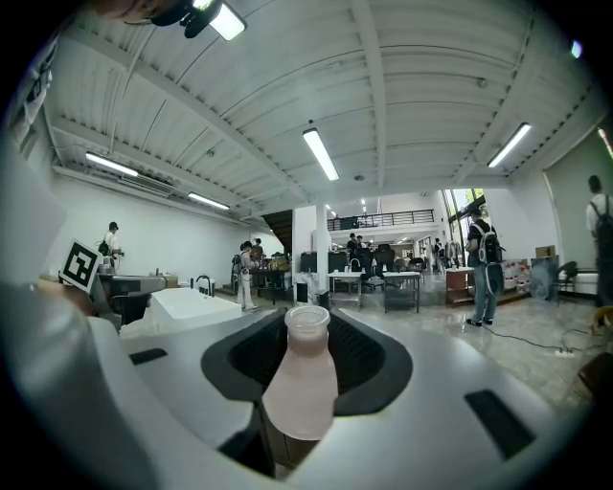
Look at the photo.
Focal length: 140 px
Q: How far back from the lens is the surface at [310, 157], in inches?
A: 103.6in
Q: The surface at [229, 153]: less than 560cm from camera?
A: yes
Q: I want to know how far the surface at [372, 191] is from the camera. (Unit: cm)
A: 356.4cm
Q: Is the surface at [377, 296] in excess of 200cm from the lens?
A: yes
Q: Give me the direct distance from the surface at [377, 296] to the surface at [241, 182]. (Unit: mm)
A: 4596mm
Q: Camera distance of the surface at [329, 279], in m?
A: 4.021m
